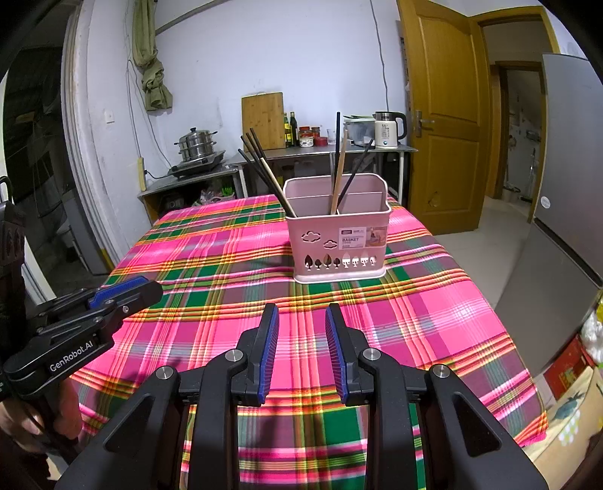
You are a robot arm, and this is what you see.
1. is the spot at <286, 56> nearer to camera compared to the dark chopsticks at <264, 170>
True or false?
false
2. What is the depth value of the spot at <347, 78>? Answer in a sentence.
The camera is 135.5 cm from the spot at <347, 78>.
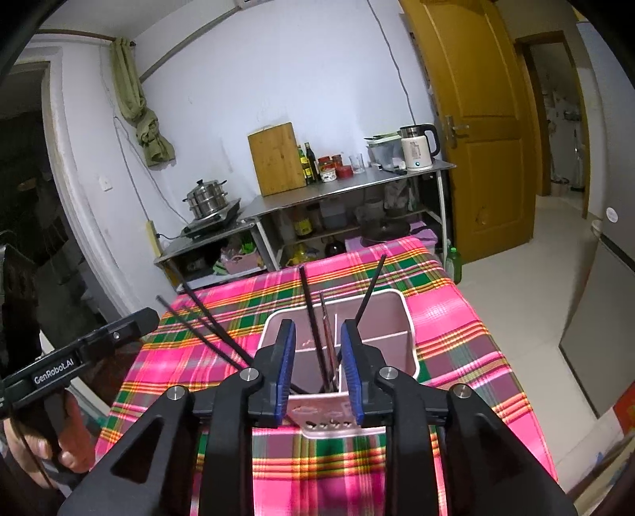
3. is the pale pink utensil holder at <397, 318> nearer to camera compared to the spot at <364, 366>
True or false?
false
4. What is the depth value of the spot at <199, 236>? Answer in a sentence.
The camera is 132.7 cm from the spot at <199, 236>.
